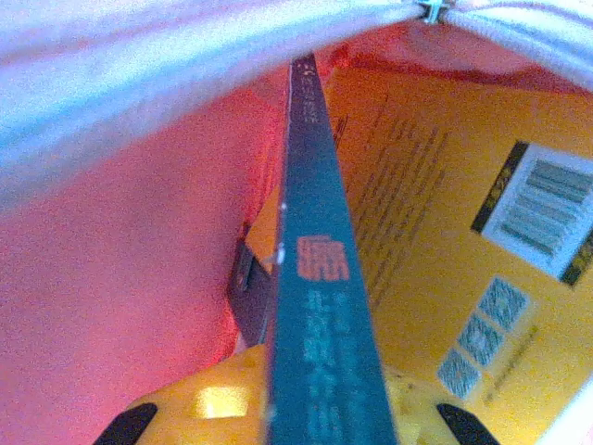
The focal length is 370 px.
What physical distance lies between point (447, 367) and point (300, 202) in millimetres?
112

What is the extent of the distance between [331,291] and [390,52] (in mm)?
176

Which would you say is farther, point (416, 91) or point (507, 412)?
point (416, 91)

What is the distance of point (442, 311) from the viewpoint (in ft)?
0.499

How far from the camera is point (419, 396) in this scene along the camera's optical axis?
0.066 m

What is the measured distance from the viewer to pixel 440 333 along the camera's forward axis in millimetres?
151

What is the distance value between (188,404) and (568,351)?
0.377 feet

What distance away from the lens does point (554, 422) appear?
11.4cm

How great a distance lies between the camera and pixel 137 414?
0.061 metres

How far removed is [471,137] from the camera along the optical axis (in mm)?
153

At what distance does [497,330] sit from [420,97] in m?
0.113

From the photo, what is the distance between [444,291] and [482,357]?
29mm

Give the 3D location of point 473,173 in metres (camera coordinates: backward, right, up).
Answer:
(-0.150, 0.073, 0.022)

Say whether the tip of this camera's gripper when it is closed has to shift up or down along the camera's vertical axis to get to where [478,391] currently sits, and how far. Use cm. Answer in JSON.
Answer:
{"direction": "down", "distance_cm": 2.6}

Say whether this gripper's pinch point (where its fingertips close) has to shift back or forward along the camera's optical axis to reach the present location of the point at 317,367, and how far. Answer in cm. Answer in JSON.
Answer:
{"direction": "back", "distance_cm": 4.4}

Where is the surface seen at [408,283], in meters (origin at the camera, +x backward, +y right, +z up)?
(-0.168, 0.052, -0.026)

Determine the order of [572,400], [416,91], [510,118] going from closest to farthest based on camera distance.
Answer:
[572,400], [510,118], [416,91]

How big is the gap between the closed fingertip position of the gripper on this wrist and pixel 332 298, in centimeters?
4.3

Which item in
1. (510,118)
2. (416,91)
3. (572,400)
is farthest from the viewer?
(416,91)

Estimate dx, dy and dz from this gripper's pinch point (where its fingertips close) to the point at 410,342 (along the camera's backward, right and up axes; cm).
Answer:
(-6.9, 5.0, -1.7)

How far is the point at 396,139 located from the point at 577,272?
10.2 cm

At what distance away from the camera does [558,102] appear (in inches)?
5.02

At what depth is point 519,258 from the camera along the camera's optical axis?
0.427ft

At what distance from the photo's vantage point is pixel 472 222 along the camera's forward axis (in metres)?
0.147

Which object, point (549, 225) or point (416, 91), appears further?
point (416, 91)

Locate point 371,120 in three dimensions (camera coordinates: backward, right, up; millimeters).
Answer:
(-207, 42, 60)

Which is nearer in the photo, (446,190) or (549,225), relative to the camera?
(549,225)
